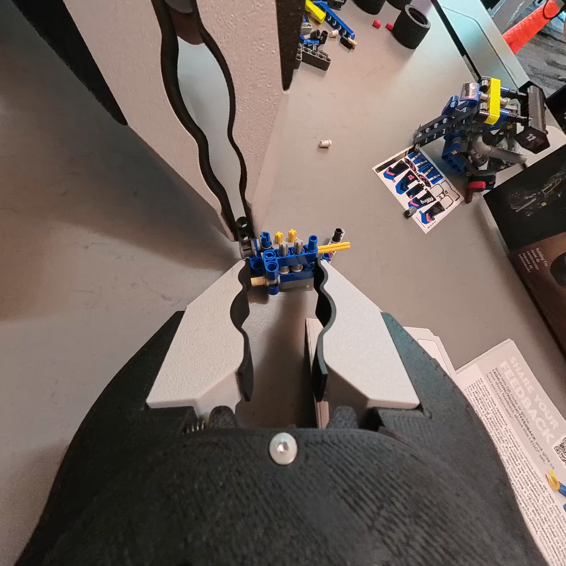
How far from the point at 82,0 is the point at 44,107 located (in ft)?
0.393

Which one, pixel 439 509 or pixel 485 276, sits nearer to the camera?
pixel 439 509

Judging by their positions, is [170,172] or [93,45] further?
[170,172]

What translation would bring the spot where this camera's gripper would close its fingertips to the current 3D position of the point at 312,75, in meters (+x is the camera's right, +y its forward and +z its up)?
(0.030, 0.087, 0.195)

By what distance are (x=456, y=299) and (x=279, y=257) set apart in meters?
0.171

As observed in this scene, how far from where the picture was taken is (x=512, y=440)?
0.170 metres

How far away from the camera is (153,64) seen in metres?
0.081

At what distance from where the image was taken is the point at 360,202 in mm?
206

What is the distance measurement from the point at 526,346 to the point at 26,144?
1.309 feet

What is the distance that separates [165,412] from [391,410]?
0.057m

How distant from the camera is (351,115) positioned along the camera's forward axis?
23.9 centimetres

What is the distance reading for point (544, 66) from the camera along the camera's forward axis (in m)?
2.715

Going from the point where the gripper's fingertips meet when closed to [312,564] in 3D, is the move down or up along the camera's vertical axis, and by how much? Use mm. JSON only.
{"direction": "down", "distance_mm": 58}

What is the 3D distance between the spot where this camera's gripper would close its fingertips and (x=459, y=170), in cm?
23.3

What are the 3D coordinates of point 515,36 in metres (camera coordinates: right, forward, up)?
(2.051, 2.093, 2.176)

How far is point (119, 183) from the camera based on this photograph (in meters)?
0.147

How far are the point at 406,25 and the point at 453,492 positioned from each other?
0.465 metres

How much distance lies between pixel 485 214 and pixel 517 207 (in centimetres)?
2.7

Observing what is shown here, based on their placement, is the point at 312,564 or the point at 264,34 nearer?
the point at 312,564

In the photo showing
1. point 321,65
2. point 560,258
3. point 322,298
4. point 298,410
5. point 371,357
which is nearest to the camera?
point 371,357

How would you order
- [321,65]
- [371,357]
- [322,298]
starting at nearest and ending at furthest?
1. [371,357]
2. [322,298]
3. [321,65]

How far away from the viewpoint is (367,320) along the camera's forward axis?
8.8cm

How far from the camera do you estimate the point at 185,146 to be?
0.096 meters

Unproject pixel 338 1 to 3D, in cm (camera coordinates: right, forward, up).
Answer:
(6.6, 28.4, 33.8)

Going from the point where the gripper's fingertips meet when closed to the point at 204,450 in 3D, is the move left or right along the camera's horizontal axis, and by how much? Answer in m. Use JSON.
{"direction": "left", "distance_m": 0.016}

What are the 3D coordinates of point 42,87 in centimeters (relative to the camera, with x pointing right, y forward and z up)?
(-15.2, 15.0, 12.4)

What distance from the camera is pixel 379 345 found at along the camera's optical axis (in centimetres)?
7.8
